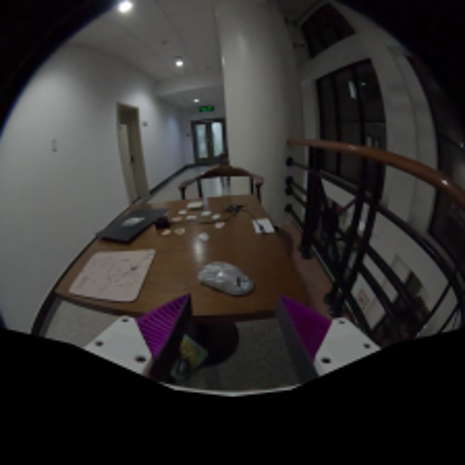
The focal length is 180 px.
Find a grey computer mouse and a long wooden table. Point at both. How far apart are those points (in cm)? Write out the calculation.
Grey computer mouse: pixel (225, 277), depth ≈ 37.1 cm
Long wooden table: pixel (156, 239), depth ≈ 58.6 cm
Offset across the image ≈ 25.4 cm
Depth offset = 58.6 − 37.1 = 21.5 cm
Distance = √(offset across the image² + depth offset²) = √(25.4² + 21.5²) = 33.3 cm
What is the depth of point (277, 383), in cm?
66.0
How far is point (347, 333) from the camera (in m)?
0.079
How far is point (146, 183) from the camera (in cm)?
365.3
